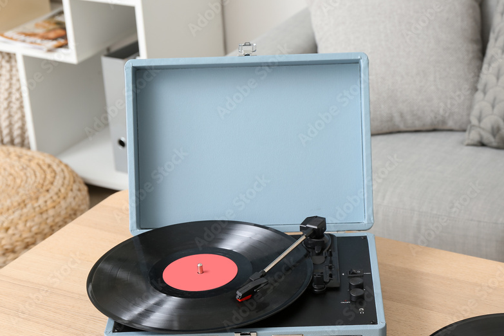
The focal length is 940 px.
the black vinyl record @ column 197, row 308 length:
0.32 m
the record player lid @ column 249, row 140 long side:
0.39 m
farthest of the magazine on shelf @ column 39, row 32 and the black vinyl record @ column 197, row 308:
the magazine on shelf
